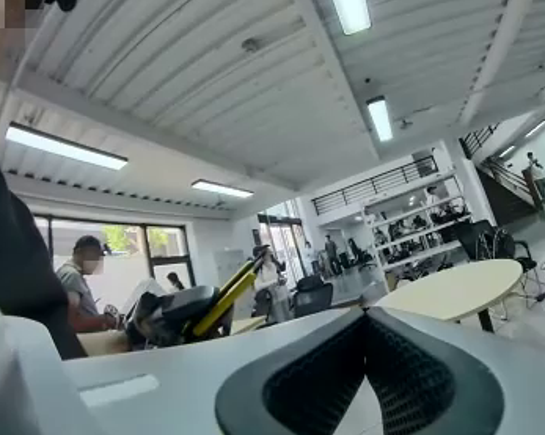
| pixel (x=203, y=192) distance to camera | 4.67m |
| distance between pixel (x=409, y=168) and pixel (x=427, y=76) | 3.16m |
| estimated depth of pixel (x=366, y=54) | 1.82m |
| range pixel (x=182, y=325) to pixel (x=203, y=192) | 4.57m |
| pixel (x=409, y=168) depth (from camera) | 4.91m |
| depth reading for pixel (x=534, y=336) | 0.95m |
